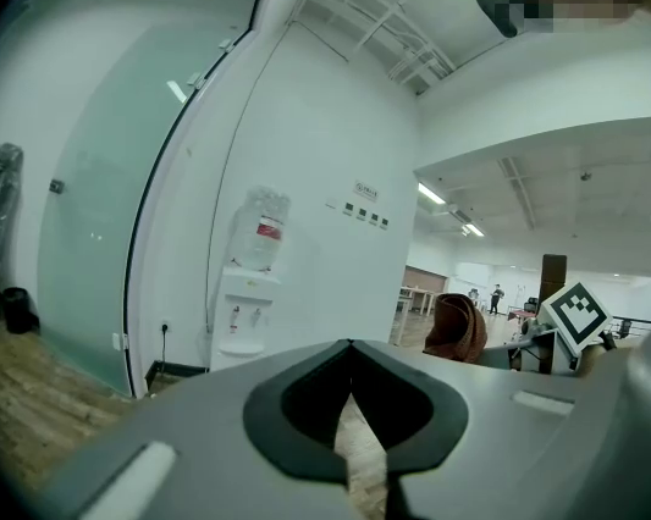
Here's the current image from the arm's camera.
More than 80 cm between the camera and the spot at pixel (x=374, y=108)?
yes

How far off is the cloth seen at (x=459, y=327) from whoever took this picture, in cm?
15.0

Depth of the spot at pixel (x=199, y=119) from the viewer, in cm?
79.9

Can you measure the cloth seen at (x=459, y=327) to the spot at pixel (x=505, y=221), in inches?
243.3

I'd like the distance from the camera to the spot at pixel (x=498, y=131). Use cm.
89.1

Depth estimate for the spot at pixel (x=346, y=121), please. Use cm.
130.7

